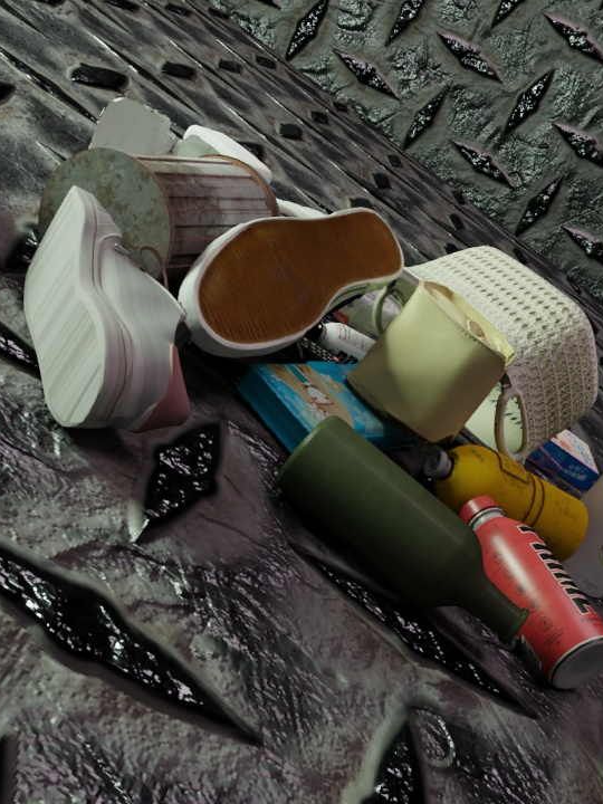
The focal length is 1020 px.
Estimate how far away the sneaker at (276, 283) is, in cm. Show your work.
Edges: (191, 339), (384, 220)
Actual size across the line of sight ≈ 20.0 cm
Size in pixels = √((384 - 191)² + (339 - 220)²) = 227 px
Distance = focal length · actual size / size in pixels = 1020 · 20.0 / 227 = 89.9 cm
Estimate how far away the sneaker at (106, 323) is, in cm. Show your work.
Edges: (75, 186), (88, 429)
Actual size across the line of sight ≈ 17.2 cm
Size in pixels = √((88 - 75)² + (429 - 186)²) = 243 px
Distance = focal length · actual size / size in pixels = 1020 · 17.2 / 243 = 72.2 cm
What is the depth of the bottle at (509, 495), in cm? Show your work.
Edges: (434, 478), (581, 545)
Actual size across the line of sight ≈ 15.0 cm
Size in pixels = √((581 - 434)² + (545 - 478)²) = 162 px
Distance = focal length · actual size / size in pixels = 1020 · 15.0 / 162 = 94.4 cm
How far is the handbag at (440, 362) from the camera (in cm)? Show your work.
Edges: (473, 307), (384, 416)
Actual size across the line of sight ≈ 12.7 cm
Size in pixels = √((473 - 384)² + (416 - 307)²) = 141 px
Distance = focal length · actual size / size in pixels = 1020 · 12.7 / 141 = 91.9 cm
